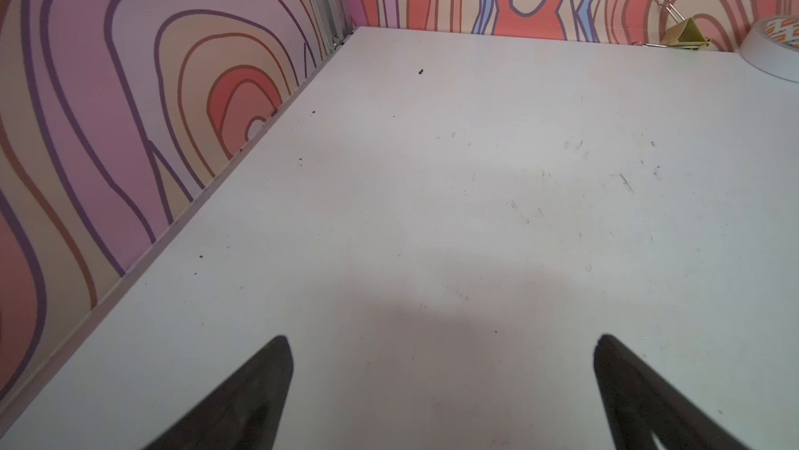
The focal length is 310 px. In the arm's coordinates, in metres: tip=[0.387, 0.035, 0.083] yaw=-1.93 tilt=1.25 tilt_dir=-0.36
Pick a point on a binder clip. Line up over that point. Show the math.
Binder clip: pixel (687, 33)
Going straight down, the gripper lands at: (445, 408)
Gap right in the picture ~ 0.274 m
Gap up in the picture ~ 0.319 m
Picture right, in the arm's axes = (cos(yaw), sin(yaw)) = (cos(-1.93), sin(-1.93)) = (-0.352, -0.936)
Picture up, in the arm's axes = (-sin(yaw), cos(yaw)) = (0.936, -0.352)
Move = gap right * picture right + gap up * picture up = 0.274 * (-0.352, -0.936) + 0.319 * (0.936, -0.352) = (0.202, -0.369) m
Goal = tip + move = (0.387, 0.035) + (0.202, -0.369) = (0.589, -0.334) m
Distance to move = sqrt(0.202**2 + (-0.369)**2) = 0.421 m
Lined up before moving (within 0.02 m)? 0.421 >= 0.02, so no
